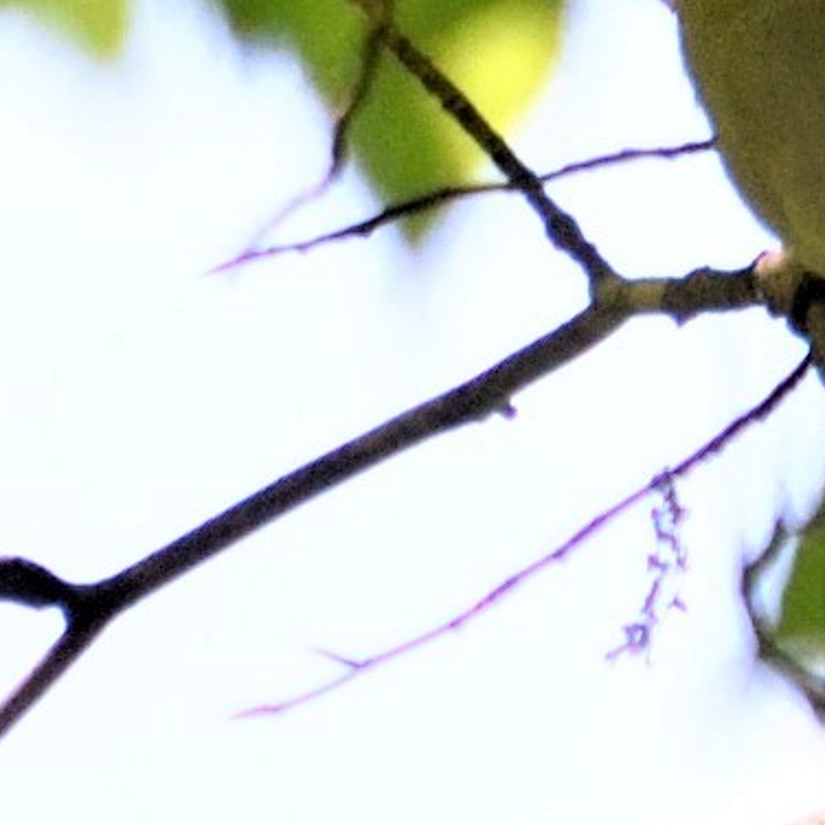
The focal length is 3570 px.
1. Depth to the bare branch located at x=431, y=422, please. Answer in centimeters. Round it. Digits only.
38
